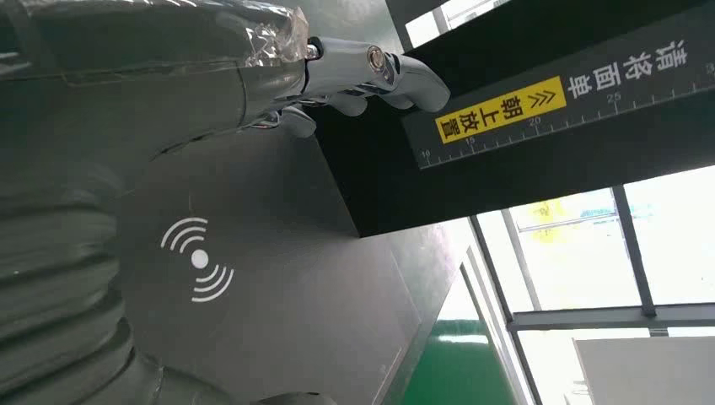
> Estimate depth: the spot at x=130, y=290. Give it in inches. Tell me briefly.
The distance between the lens and the spot at x=130, y=290 is 8.1 in.
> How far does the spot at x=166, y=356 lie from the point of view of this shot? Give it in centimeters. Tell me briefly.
Relative to the camera, the spot at x=166, y=356 sits at a depth of 21.5 cm.
